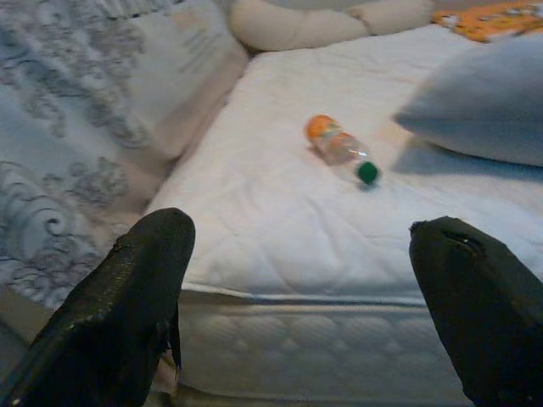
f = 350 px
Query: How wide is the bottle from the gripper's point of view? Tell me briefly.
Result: 5.7 centimetres, roughly.
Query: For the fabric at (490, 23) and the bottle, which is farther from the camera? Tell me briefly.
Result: It's the fabric.
